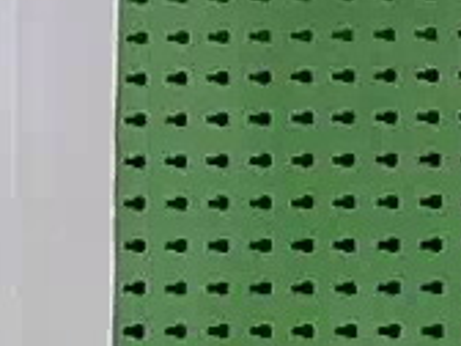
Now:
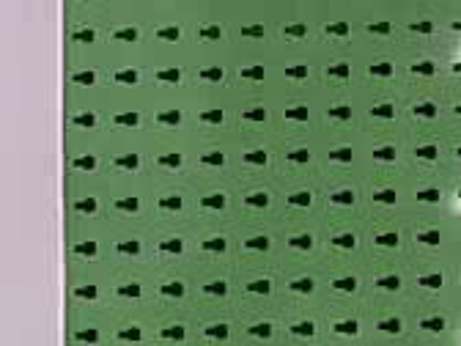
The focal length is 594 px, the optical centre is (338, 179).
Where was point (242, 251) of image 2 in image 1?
[288, 252]
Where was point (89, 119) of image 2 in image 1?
[140, 119]
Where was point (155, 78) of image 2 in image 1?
[204, 80]
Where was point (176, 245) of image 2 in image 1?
[224, 245]
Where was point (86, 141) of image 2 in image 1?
[137, 140]
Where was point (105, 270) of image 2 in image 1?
[154, 267]
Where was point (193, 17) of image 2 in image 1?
[243, 21]
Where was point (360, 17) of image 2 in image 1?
[408, 23]
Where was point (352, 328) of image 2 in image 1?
[396, 332]
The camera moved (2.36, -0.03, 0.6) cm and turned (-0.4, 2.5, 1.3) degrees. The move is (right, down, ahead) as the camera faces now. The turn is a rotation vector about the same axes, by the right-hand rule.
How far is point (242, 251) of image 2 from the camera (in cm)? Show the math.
In image 1: (288, 252)
Lens distortion: small
With the camera's turn undone = (288, 252) rotated by (0.4, -2.5, -1.3) degrees = (263, 250)
Disparity in x = 263 - 242 = 21 px
Pixels from centre = 263 - 338 = -75 px
Depth = (focal length * move right - pixels from centre * move ahead) / disparity = (594 * 2.36 - (-75) * 0.6) / 21 = (1401.84 - (-45)) / 21 = 1446.84 / 21 = 68.9 cm
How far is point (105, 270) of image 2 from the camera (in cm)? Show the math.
In image 1: (154, 267)
Lens distortion: small
With the camera's turn undone = (154, 267) rotated by (0.4, -2.5, -1.3) degrees = (127, 269)
Disparity in x = 127 - 105 = 22 px
Pixels from centre = 127 - 338 = -211 px
Depth = (focal length * move right - pixels from centre * move ahead) / disparity = (594 * 2.36 - (-211) * 0.6) / 22 = (1401.84 - (-126.6)) / 22 = 1528.44 / 22 = 69.5 cm
